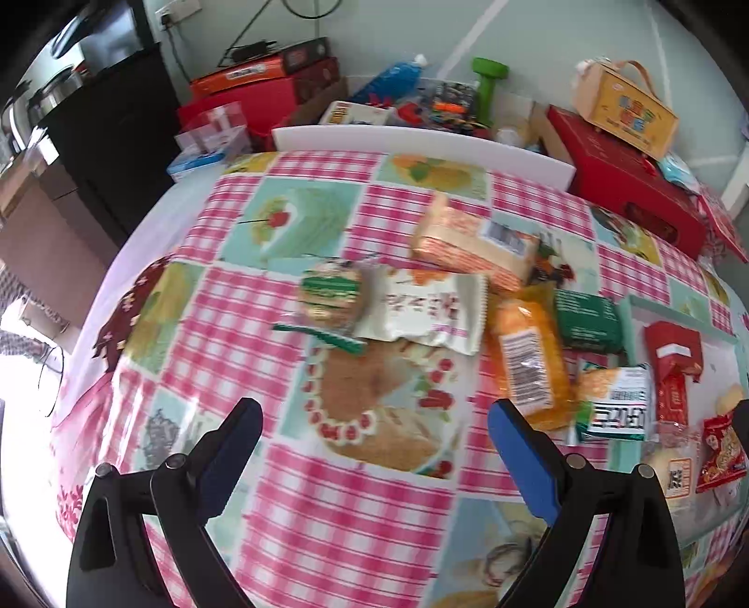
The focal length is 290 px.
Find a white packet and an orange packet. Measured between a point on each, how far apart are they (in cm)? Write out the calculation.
White packet: at (423, 310), depth: about 18.9 cm
Orange packet: at (529, 360), depth: about 15.3 cm
Difference across the image: about 6.7 cm
Depth difference = 18.9 - 15.3 = 3.6 cm
Total distance = sqrt(difference across the image^2 + depth difference^2) = sqrt(6.7^2 + 3.6^2) = 7.6 cm
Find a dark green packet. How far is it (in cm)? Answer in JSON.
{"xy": [590, 321], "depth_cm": 17.5}
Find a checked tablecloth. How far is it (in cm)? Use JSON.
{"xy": [327, 514], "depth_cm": 15.0}
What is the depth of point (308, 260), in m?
0.240
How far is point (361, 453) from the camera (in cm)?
16.9
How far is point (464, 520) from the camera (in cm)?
14.3
